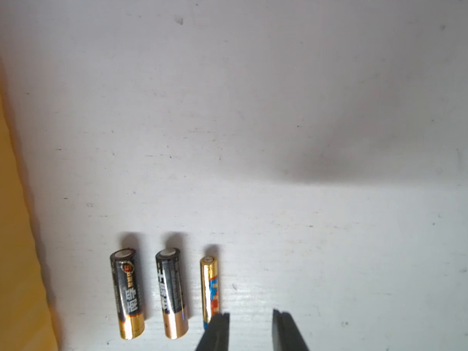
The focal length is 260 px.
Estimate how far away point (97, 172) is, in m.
0.147
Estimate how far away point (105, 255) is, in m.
0.156
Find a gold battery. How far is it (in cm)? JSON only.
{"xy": [131, 319], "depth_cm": 14.9}
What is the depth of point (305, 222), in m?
0.147
